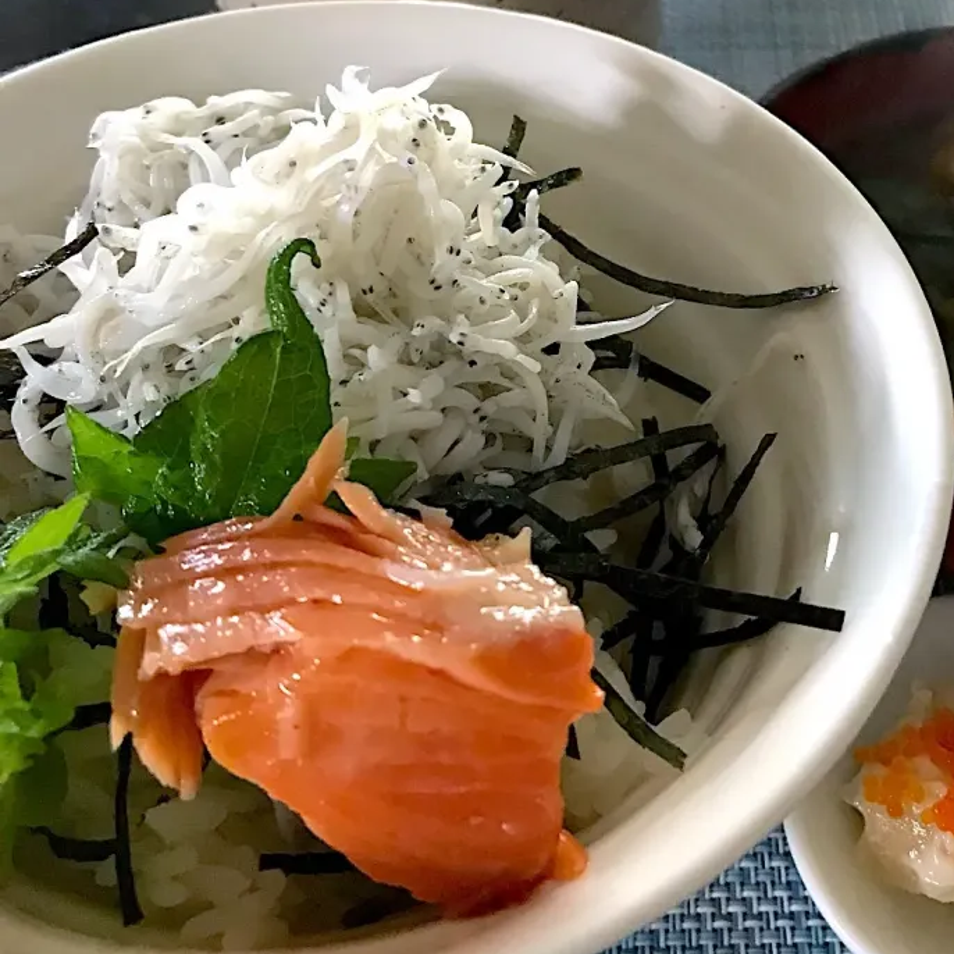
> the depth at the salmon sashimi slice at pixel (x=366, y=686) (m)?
0.345
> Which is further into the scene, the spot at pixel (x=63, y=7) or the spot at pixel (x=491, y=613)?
spot at pixel (x=63, y=7)
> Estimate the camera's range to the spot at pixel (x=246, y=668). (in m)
0.349
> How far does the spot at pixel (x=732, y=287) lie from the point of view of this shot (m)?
0.423
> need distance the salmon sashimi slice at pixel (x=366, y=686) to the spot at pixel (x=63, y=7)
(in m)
0.263
